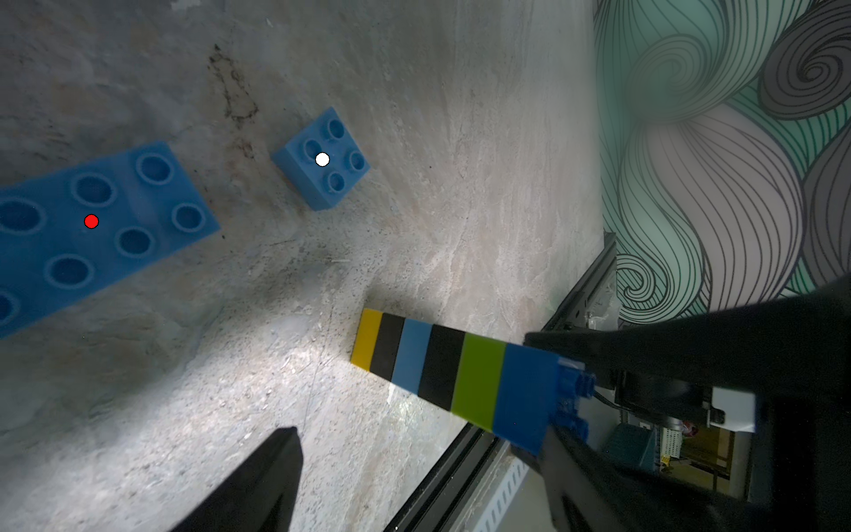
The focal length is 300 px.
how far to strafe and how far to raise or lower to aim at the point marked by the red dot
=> left: 10 centimetres, up: 6 centimetres
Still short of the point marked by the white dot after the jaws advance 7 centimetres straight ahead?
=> yes
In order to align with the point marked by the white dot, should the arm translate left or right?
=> left
